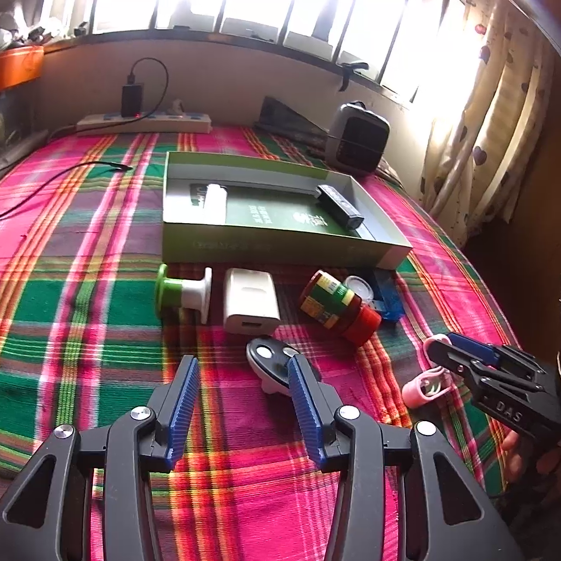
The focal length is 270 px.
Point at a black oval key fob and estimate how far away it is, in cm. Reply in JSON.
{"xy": [269, 355], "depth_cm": 14.1}
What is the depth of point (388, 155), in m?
0.609
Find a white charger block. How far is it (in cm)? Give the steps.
Pixel: (250, 306)
Opposite edges: (224, 301), (276, 301)
Size in the image = 276 − 224 = 52 px
Physical size ≈ 3.3 cm
Depth = focal length × physical size ÷ size in the image = 270 × 3.3 ÷ 52 = 17.1 cm
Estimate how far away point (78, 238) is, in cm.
19.3
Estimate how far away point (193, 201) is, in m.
0.252
